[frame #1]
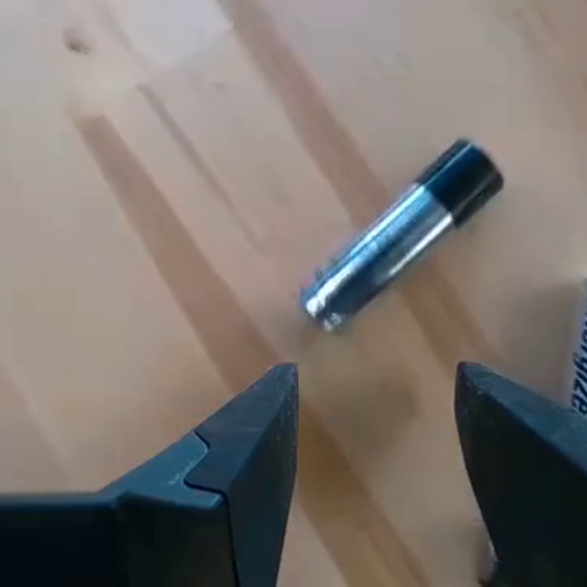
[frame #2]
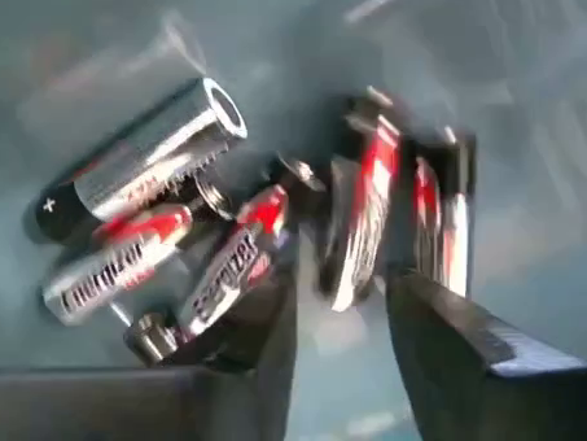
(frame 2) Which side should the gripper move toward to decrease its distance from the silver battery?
Left.

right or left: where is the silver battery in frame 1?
Right.

